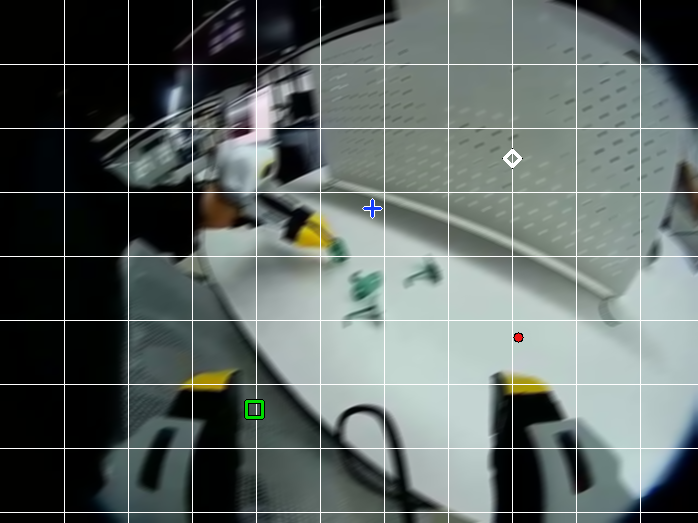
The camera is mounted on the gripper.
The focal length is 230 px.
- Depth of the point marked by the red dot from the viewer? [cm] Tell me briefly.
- Roughly 21.6 centimetres from the viewpoint.
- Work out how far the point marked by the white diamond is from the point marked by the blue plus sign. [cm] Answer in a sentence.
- It's about 28.9 centimetres.
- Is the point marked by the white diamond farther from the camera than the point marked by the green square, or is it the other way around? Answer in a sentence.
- I think the point marked by the white diamond.
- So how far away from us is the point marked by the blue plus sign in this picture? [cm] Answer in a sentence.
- The depth is 46.4 centimetres.
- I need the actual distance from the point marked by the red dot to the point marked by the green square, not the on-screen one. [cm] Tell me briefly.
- Just about 29.6 centimetres.
